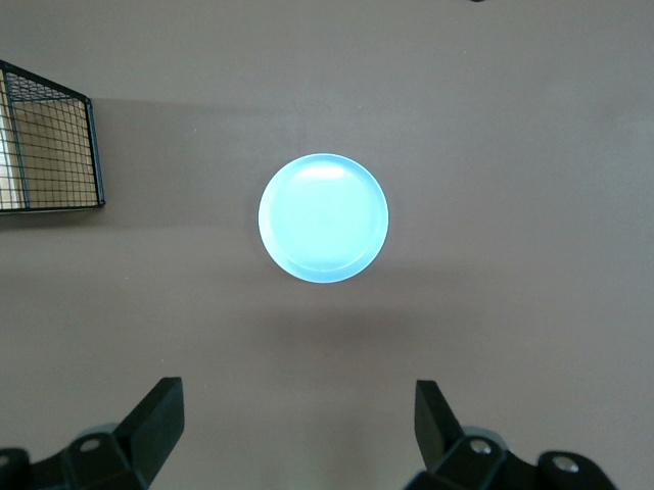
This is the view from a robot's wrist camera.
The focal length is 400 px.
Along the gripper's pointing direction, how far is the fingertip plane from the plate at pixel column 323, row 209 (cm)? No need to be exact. 42 cm.
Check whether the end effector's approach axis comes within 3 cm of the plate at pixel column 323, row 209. No.
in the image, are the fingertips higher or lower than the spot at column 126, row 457 Higher.
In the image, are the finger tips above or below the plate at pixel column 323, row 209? Below.
